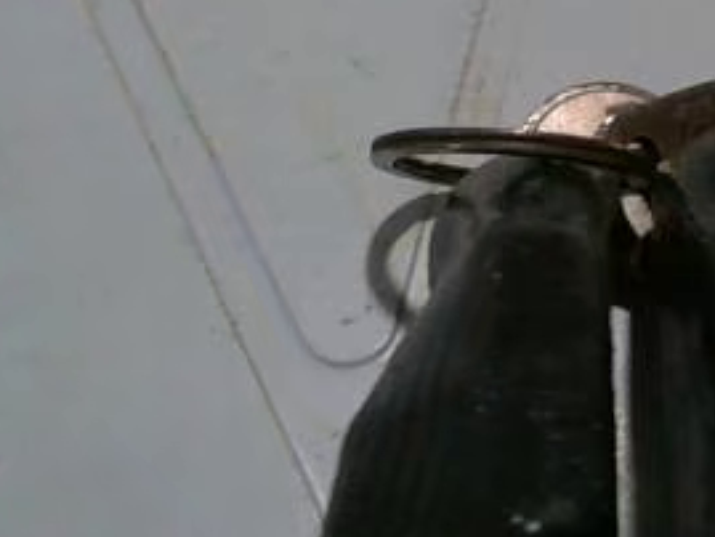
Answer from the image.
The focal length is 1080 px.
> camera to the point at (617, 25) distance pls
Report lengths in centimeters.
11.8 cm
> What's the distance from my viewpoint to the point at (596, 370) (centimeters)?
6.9 cm
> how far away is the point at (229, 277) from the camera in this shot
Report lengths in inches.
4.2 in
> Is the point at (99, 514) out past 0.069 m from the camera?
yes
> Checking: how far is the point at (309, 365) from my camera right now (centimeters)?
10.2 cm
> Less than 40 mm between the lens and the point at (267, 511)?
no
